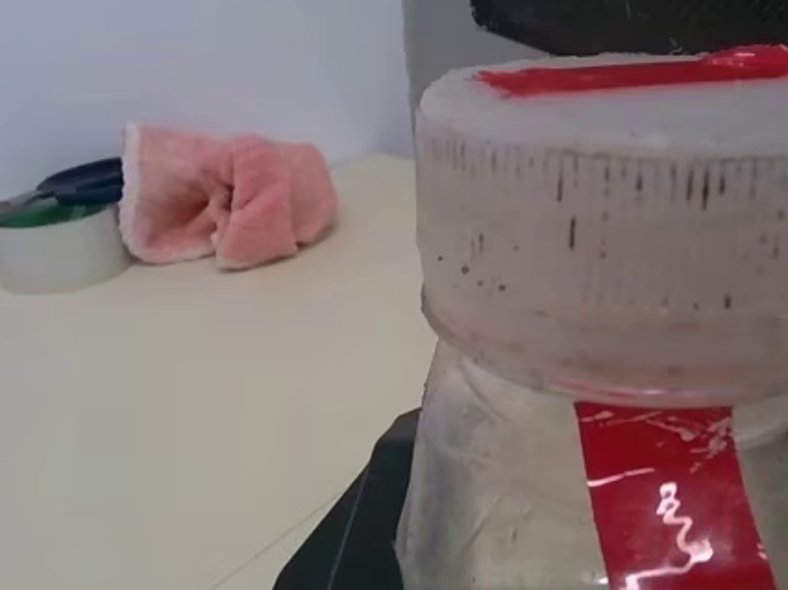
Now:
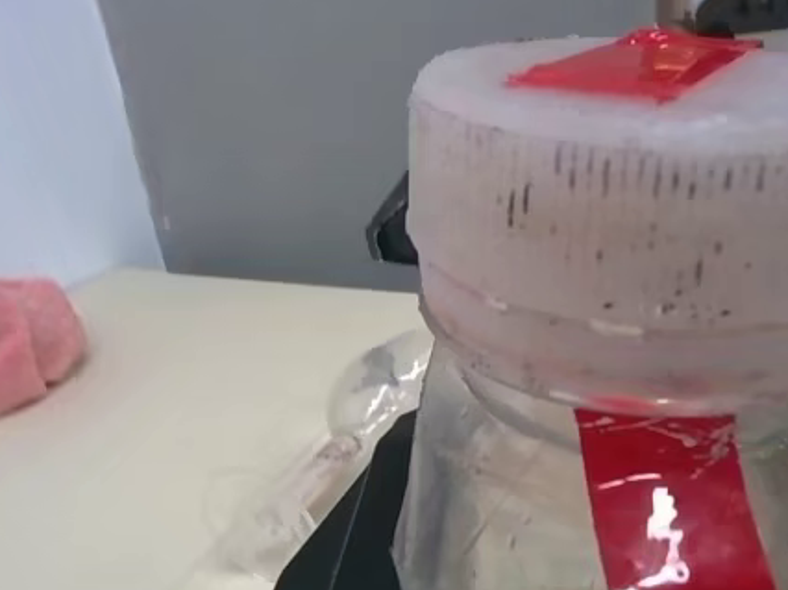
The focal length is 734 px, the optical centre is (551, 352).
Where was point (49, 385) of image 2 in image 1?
[299, 245]
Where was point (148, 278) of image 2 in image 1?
[400, 163]
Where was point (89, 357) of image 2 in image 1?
[337, 226]
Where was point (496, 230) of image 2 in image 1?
moved
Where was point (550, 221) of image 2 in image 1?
moved
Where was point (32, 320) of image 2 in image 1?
[293, 176]
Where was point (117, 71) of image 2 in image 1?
out of view
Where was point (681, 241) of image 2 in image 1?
moved
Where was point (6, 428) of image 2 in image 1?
[258, 278]
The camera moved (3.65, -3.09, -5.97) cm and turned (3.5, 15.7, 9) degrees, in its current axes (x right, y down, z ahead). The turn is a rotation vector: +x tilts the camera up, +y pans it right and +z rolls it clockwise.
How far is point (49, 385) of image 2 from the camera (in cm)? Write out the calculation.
In image 1: (299, 245)
Lens distortion: too large to triangulate
Depth: about 53.2 cm
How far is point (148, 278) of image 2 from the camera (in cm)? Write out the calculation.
In image 1: (400, 163)
Lens distortion: small
With the camera's turn undone = (400, 163) rotated by (-3.5, -15.7, -9) degrees = (148, 238)
Disparity in y = 238 - 278 = -40 px
Pixels from centre = 238 - 352 = -114 px
Depth = (focal length * move down - pixels from centre * move ahead) / disparity = (734 * (-3.09) - (-114) * (-5.97)) / (-40) = (-2268.06 - 680.58) / (-40) = -2948.64 / (-40) = 73.7 cm
